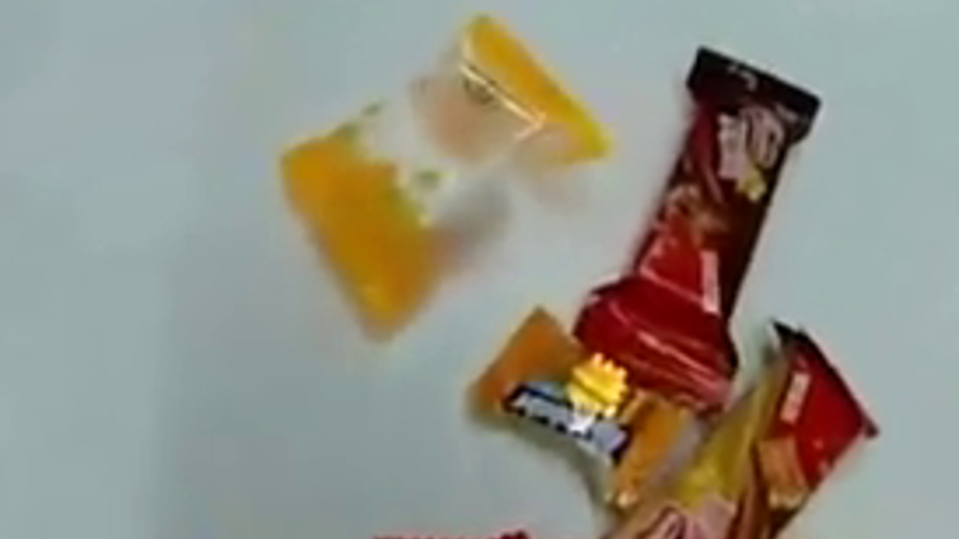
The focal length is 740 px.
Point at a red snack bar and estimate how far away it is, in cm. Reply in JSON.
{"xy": [659, 316], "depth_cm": 15.8}
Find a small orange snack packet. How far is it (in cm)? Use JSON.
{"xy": [400, 190], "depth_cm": 16.7}
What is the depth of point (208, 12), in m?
0.224
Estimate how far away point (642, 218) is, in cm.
18.0
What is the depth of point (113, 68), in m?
0.214
